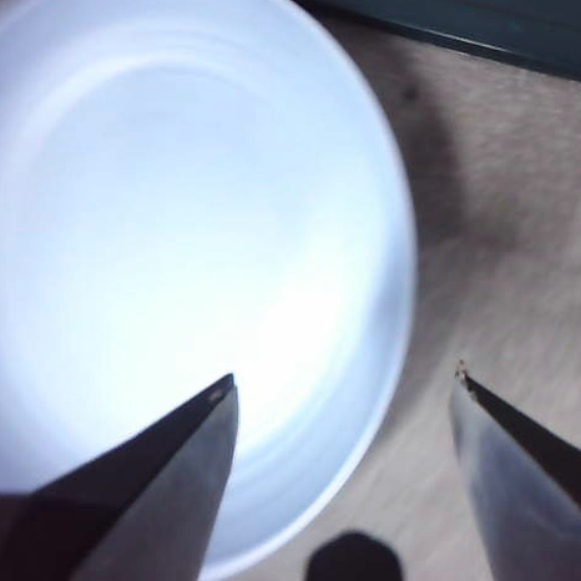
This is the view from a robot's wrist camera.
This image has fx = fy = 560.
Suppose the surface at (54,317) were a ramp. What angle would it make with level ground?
0°
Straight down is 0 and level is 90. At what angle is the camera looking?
22°
